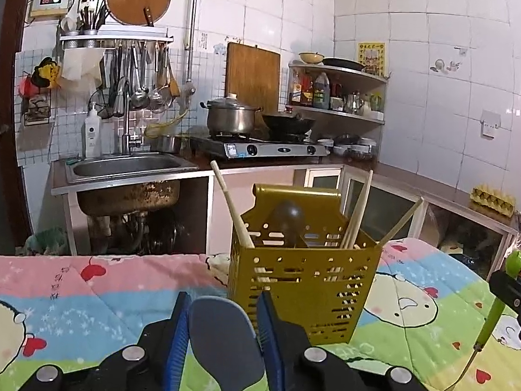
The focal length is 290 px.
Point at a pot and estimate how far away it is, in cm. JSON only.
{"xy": [230, 120], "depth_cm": 132.2}
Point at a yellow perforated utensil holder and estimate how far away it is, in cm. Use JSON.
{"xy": [303, 292], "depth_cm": 27.8}
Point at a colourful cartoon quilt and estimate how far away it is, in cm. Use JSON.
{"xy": [37, 306], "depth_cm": 32.2}
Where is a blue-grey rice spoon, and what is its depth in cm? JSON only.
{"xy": [226, 353], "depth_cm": 10.8}
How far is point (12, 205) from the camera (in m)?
1.236
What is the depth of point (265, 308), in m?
0.107
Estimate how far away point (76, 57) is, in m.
1.008
